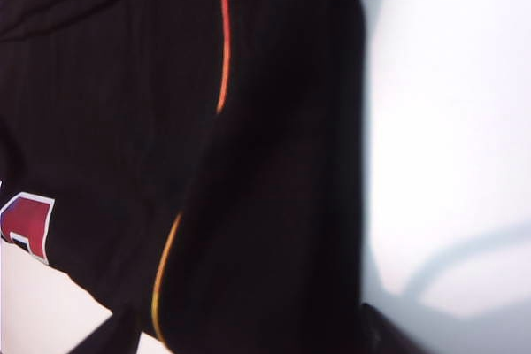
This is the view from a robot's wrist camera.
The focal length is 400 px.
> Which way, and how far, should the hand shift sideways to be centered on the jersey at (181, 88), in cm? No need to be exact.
3 cm to the left.
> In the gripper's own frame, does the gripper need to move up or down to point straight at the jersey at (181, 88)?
Up.
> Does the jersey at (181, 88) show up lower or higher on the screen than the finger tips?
Higher.
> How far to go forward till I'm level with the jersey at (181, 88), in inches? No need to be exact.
3 in.
